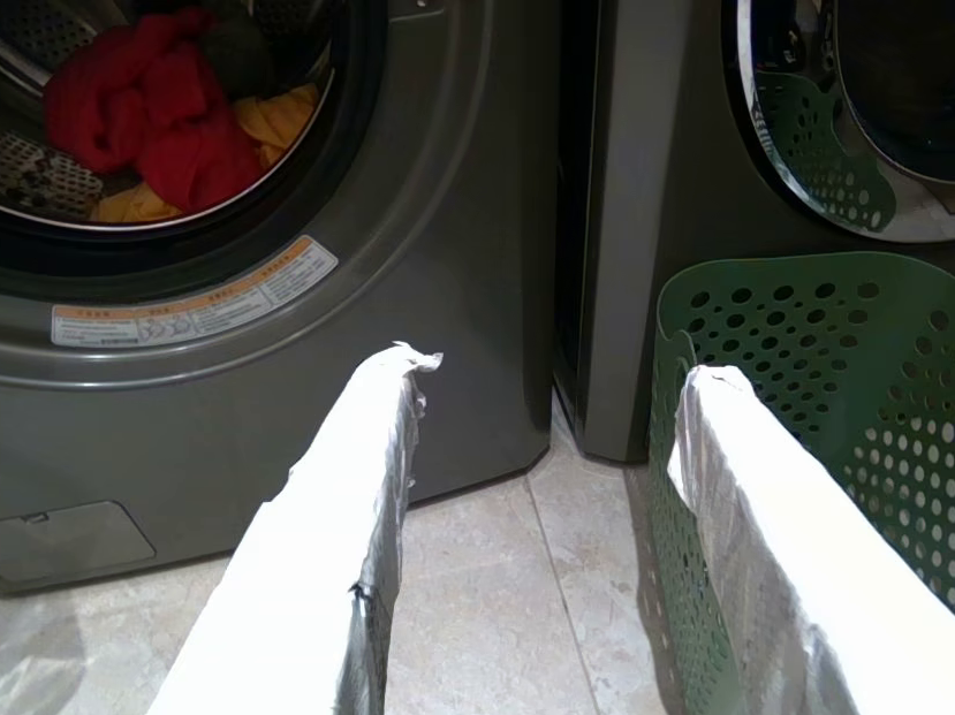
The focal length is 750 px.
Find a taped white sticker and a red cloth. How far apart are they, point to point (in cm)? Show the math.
Taped white sticker: pixel (114, 326), depth ≈ 61.1 cm
Red cloth: pixel (139, 113), depth ≈ 68.1 cm
Offset across the image ≈ 20.5 cm
Depth offset = 68.1 − 61.1 = 7.0 cm
Straight-line distance = √(offset across the image² + depth offset²) = √(20.5² + 7.0²) = 21.7 cm
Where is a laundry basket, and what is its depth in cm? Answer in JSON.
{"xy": [872, 349], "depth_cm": 71.6}
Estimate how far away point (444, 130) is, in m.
0.555
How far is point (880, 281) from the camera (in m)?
0.673
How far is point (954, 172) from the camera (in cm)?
61.4
